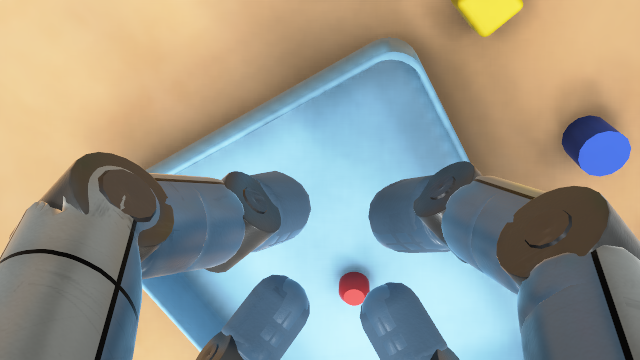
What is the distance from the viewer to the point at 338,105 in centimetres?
16.4

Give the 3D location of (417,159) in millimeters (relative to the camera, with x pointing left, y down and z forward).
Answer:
(-34, -7, 171)

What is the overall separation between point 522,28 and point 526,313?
0.111 meters

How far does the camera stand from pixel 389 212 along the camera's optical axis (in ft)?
0.383

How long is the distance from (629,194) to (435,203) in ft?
0.362

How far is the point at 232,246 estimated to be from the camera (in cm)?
9.6

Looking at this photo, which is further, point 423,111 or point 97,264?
point 423,111

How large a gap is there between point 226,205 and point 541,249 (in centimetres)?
5.5

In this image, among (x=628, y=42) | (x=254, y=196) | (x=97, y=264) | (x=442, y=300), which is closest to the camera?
(x=97, y=264)

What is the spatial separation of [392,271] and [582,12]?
10.9cm

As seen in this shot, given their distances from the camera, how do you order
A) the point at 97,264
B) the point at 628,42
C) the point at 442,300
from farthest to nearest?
the point at 442,300 → the point at 628,42 → the point at 97,264

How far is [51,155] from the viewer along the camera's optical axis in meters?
0.182

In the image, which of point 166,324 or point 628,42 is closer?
point 628,42

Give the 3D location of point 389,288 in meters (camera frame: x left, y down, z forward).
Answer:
(-0.019, 0.030, 0.138)

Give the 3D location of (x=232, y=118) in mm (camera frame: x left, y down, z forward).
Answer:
(30, -21, 170)

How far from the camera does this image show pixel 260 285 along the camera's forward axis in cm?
14.0

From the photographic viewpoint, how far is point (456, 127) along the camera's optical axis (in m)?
0.166

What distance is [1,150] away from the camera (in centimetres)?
18.2

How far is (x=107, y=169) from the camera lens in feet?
0.245

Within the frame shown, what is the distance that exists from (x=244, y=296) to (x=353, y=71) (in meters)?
0.112

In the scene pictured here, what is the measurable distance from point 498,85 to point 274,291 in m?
0.096

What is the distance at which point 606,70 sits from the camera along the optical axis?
0.508ft

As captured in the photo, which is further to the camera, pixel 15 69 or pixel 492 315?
pixel 492 315
